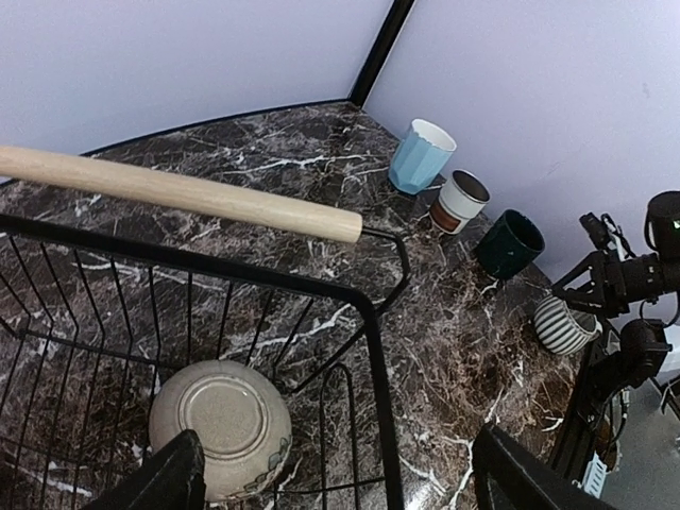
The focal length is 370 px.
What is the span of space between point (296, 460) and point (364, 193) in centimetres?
40.2

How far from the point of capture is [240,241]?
41.9 cm

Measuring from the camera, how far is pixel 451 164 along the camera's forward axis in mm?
758

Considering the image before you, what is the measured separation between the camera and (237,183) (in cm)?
47.9

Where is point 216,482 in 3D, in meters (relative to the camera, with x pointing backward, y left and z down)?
(-0.194, 0.073, 0.145)

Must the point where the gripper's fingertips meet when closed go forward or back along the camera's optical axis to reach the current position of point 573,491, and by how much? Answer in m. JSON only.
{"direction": "back", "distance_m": 0.040}

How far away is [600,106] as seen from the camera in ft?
1.62

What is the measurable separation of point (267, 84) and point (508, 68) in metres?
0.47

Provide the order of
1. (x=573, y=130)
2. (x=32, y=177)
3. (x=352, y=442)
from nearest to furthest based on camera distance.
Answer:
(x=32, y=177) < (x=352, y=442) < (x=573, y=130)

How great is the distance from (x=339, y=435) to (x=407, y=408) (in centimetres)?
8.4

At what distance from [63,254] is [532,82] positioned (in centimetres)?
78.5

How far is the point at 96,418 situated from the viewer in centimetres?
24.3

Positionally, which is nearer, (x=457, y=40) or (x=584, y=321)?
(x=584, y=321)

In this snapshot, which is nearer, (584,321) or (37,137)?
(37,137)

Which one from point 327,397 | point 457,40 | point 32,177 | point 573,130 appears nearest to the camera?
point 32,177

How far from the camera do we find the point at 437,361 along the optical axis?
16.05 inches

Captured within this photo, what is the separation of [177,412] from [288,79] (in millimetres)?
616

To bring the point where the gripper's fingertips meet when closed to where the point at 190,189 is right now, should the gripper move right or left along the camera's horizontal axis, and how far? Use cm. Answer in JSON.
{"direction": "left", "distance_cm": 7.4}

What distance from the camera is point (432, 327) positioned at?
1.440 feet

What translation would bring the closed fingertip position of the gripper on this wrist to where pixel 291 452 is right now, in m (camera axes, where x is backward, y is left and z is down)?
(-0.197, 0.037, 0.119)

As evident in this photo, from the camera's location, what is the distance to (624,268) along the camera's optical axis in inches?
13.90

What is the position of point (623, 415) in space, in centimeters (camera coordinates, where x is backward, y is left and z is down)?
(-43.1, -48.7, 26.7)

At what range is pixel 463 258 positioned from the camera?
1.817 ft

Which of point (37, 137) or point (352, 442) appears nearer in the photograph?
point (352, 442)

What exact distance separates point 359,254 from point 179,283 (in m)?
0.23

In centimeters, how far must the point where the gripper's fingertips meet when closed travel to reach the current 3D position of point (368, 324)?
13.5

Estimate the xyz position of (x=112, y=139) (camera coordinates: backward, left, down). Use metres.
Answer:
(-0.456, 0.326, -0.173)
